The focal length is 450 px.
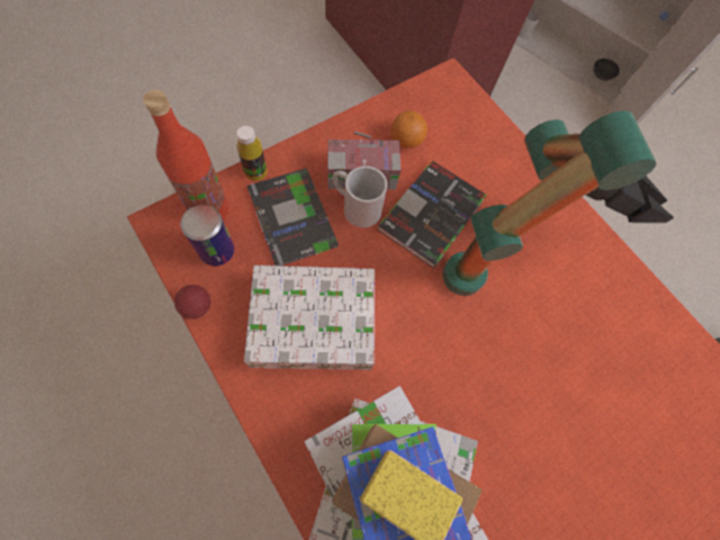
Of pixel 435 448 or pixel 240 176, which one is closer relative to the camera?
pixel 435 448

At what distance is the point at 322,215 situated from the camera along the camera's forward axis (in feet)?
2.925

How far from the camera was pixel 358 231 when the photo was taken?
0.894m

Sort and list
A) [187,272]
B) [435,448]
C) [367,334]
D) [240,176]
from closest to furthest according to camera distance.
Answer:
[435,448], [367,334], [187,272], [240,176]

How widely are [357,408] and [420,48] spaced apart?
1.529 metres

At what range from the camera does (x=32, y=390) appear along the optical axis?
61.25 inches

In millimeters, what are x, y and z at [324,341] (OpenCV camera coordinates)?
(-58, 118, 748)

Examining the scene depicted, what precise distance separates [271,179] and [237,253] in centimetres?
16.9

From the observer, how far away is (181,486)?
147.8 centimetres

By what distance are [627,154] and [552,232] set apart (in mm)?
441

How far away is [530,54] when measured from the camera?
2.291 m

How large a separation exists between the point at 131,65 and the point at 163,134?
179.9 cm

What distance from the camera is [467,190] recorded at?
927mm

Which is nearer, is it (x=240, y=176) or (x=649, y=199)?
(x=649, y=199)

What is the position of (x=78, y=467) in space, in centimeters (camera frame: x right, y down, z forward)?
(-91.8, 64.3, 147.9)

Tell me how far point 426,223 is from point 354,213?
14.7 centimetres

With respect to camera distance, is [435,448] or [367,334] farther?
[367,334]

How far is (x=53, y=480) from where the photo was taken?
57.49 inches

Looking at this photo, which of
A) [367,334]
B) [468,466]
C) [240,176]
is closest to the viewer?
[468,466]

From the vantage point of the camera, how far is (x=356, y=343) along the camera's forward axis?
0.750m

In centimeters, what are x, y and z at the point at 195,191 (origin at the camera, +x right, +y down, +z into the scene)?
(-27.7, -13.2, 76.4)

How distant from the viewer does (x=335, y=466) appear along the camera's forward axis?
0.650 metres

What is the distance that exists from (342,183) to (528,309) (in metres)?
0.433
